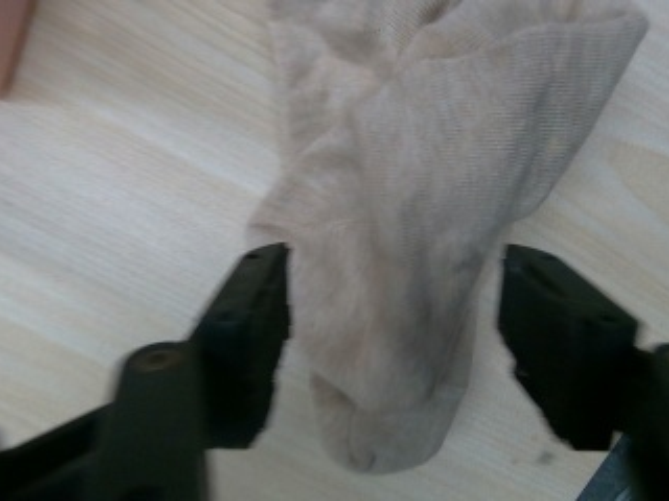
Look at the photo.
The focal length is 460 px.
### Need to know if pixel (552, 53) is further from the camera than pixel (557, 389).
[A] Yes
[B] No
A

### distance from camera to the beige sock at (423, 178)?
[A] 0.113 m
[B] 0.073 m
A

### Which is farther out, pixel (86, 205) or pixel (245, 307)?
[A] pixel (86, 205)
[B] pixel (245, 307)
A

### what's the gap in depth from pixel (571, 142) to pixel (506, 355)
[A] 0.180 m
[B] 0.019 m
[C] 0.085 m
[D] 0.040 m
D

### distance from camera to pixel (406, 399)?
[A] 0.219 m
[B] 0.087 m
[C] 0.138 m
C

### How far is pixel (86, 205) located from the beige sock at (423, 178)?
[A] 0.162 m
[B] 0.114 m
B

